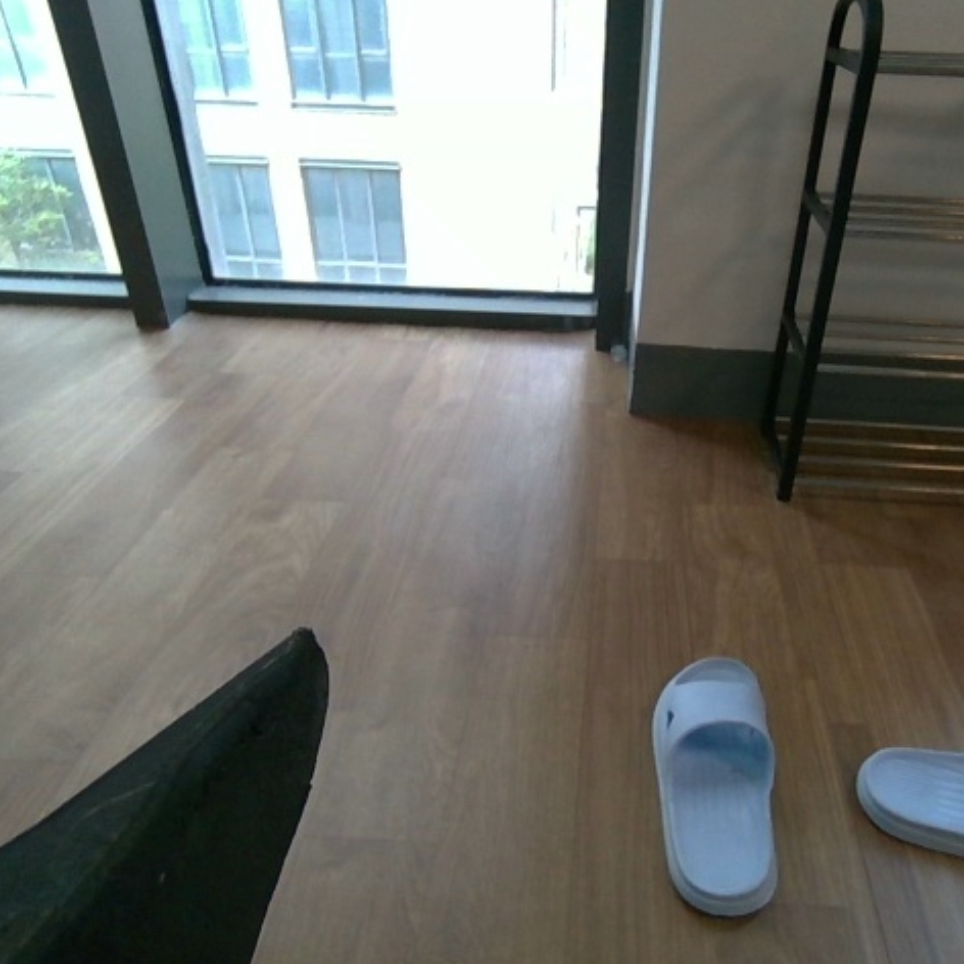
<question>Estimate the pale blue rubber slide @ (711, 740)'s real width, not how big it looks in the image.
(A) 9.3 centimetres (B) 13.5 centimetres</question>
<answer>(A) 9.3 centimetres</answer>
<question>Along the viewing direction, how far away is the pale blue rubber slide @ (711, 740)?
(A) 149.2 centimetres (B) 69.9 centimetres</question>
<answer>(B) 69.9 centimetres</answer>
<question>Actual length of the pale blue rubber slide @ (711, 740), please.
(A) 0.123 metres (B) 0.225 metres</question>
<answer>(B) 0.225 metres</answer>
